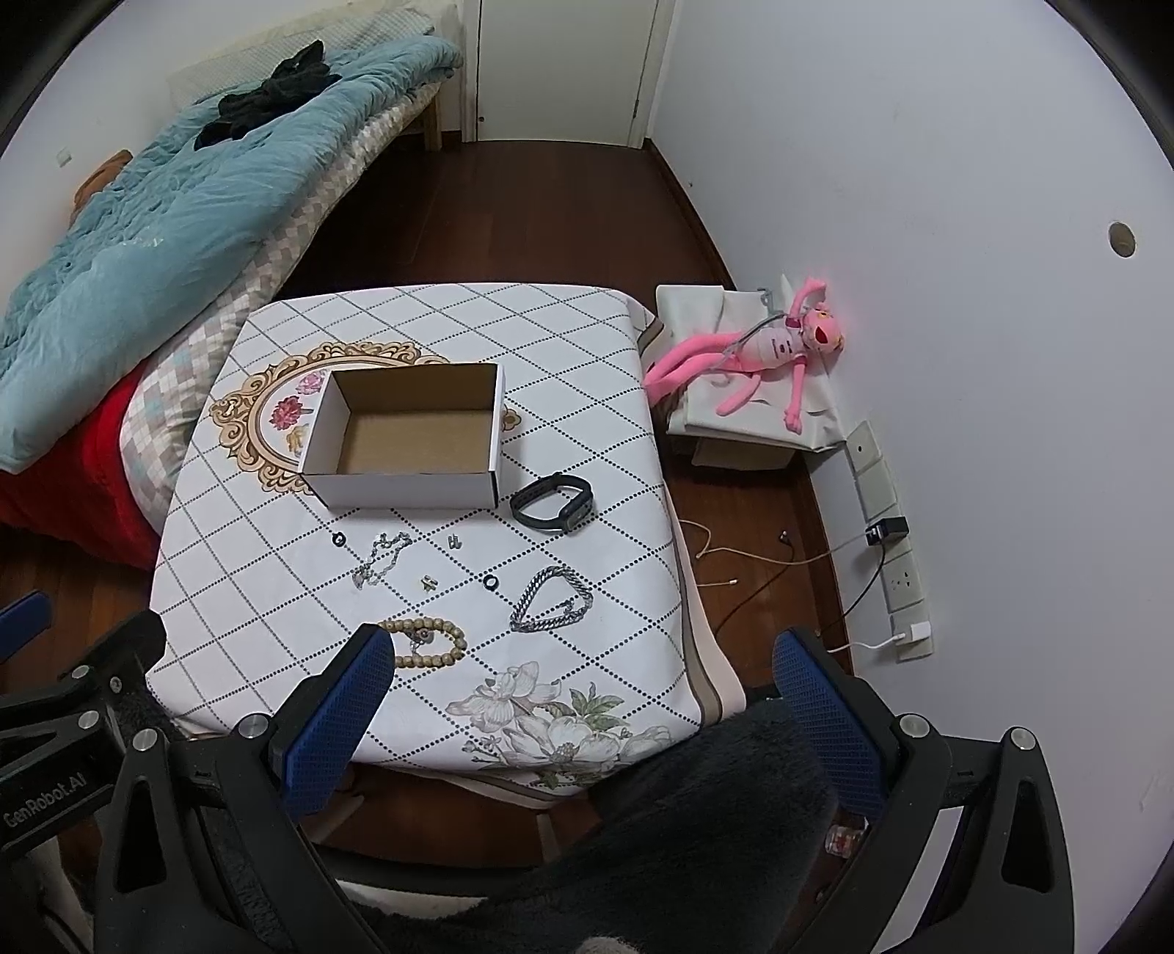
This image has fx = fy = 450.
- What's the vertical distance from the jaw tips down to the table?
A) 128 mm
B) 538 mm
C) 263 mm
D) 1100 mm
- C
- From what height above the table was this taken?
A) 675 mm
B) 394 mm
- B
